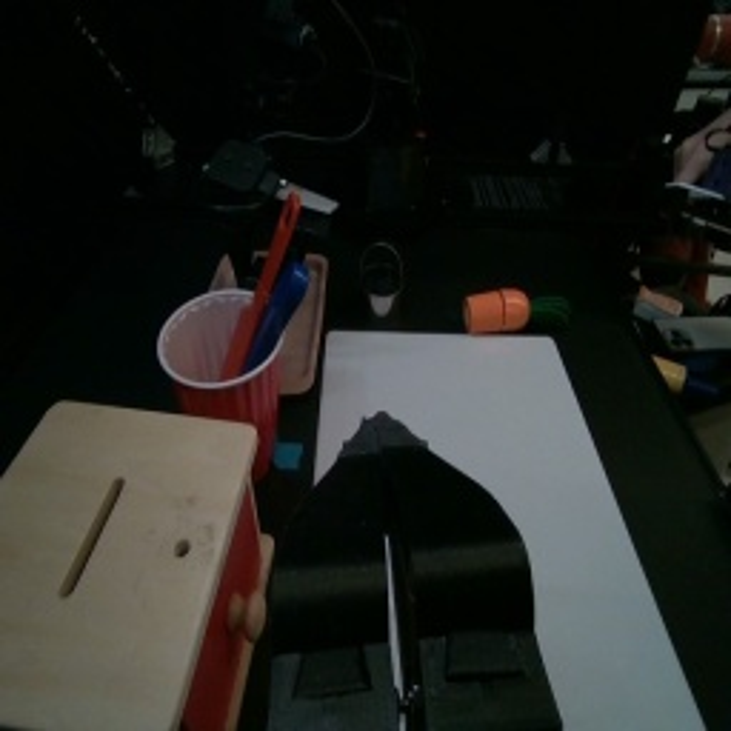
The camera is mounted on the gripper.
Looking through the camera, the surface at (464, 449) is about 445 millimetres away.
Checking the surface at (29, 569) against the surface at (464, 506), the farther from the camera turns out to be the surface at (29, 569).
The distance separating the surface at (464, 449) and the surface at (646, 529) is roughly 170 millimetres.
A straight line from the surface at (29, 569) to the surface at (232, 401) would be 150 millimetres long.
